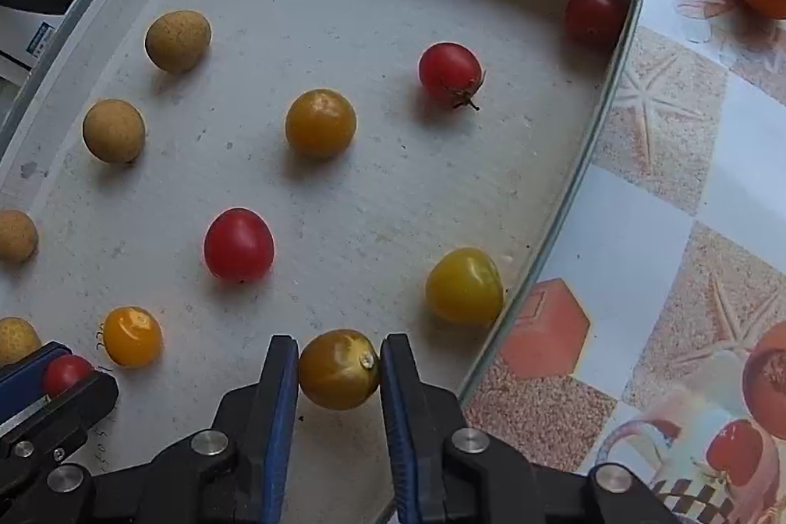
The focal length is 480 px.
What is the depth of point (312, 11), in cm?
17.4
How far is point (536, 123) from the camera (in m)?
0.14
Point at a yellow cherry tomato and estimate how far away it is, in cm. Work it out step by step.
Position in the image: (338, 369)
Edges: (338, 329), (338, 411)
Span in pixels = 411 - 329 = 82 px
Actual span ≈ 2.1 cm
Distance from the camera = focal length * actual span / span in pixels = 480 * 2.1 / 82 = 12.3 cm
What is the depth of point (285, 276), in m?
0.16
